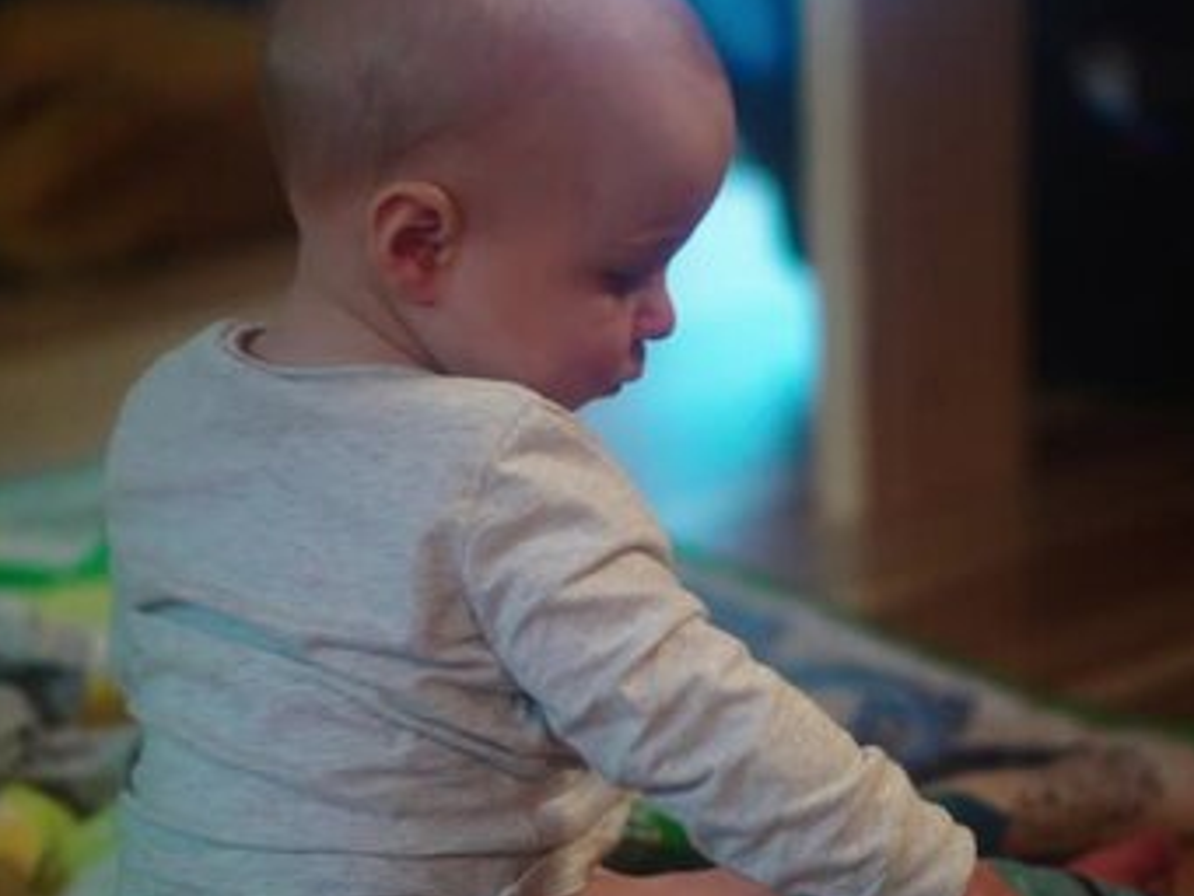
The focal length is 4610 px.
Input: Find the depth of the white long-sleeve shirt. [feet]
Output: 4.3 feet.
